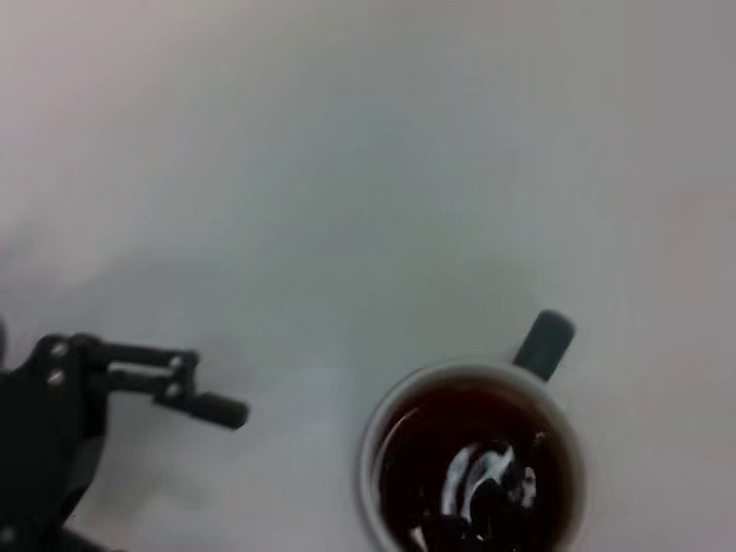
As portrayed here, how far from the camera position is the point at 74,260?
364mm

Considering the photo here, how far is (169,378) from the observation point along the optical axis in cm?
25.5

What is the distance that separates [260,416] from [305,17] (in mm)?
231

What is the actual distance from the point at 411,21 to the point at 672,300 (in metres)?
0.211

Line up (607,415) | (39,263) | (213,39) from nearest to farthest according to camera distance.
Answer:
(607,415) < (39,263) < (213,39)

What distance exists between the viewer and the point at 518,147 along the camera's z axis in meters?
0.373

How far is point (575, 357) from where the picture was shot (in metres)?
0.334

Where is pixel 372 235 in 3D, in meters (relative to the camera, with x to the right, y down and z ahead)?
(-0.002, -0.022, 0.360)

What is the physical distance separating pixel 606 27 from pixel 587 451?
0.772 ft

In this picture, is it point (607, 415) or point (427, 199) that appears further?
point (427, 199)

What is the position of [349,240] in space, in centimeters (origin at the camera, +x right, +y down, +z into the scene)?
(-1.4, -1.9, 36.0)

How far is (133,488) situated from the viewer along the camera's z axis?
325 mm

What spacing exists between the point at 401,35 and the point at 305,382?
0.206m

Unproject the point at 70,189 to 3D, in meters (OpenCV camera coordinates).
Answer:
(-0.164, -0.048, 0.378)

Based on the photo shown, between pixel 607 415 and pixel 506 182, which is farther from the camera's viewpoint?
pixel 506 182

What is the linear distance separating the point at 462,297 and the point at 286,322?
8.9 cm

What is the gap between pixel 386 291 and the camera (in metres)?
0.349

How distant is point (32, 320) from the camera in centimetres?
35.5

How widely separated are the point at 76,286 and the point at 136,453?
0.093m

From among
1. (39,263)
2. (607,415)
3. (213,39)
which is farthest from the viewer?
(213,39)

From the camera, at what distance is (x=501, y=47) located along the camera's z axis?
1.295ft

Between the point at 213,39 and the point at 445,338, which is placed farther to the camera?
the point at 213,39

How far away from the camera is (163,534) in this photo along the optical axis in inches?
12.48
